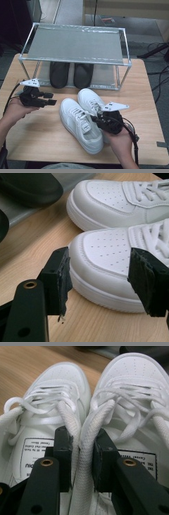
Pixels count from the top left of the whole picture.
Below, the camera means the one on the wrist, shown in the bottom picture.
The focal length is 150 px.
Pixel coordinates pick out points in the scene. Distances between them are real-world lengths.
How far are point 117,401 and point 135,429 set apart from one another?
0.102 ft

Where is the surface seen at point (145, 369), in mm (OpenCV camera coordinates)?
(73, -74, 194)

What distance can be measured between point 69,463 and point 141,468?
0.115 ft

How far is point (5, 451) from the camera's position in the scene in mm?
132

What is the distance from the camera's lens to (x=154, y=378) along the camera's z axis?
0.608 ft

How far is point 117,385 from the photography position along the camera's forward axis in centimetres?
17.5

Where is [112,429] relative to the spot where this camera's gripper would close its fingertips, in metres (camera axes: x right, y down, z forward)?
(0.030, -0.007, 0.035)

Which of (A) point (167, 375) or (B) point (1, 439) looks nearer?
(B) point (1, 439)

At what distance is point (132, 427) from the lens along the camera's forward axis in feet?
0.432

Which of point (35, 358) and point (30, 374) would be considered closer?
point (30, 374)

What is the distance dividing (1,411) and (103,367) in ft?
0.676

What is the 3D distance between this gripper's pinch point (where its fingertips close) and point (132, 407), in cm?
5.7

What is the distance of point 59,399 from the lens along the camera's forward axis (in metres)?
0.161

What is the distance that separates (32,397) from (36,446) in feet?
0.185

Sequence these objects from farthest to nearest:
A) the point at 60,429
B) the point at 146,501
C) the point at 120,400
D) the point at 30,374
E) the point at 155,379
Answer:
the point at 30,374 > the point at 155,379 > the point at 120,400 > the point at 60,429 > the point at 146,501

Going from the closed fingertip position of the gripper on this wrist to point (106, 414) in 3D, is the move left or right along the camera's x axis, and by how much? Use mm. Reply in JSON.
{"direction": "right", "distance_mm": 20}

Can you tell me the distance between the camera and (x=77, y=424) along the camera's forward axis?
0.119m

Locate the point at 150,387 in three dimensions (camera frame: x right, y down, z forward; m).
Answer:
(0.066, -0.044, 0.162)

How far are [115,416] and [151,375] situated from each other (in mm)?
82

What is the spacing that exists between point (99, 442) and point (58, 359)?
0.289 metres

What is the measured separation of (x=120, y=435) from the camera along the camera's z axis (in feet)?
0.459

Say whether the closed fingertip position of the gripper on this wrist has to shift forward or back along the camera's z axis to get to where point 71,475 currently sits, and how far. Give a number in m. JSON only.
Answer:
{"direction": "back", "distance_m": 0.018}

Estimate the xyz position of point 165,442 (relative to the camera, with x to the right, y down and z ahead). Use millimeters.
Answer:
(50, 8, 100)

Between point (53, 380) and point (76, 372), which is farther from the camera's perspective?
point (76, 372)

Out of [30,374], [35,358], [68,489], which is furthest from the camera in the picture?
[35,358]

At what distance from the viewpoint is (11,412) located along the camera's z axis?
130mm

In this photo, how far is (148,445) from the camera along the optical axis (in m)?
0.128
